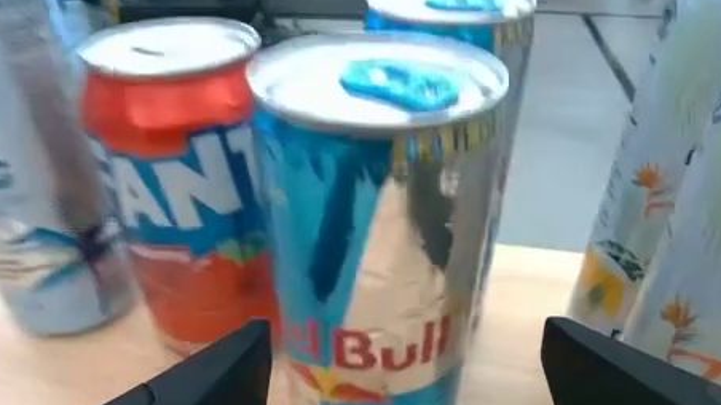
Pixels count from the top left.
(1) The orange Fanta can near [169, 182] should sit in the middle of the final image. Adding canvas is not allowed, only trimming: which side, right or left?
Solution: right
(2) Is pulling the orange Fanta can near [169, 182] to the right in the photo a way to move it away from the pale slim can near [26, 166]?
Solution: yes
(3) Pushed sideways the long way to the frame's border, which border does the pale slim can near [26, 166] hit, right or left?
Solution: right
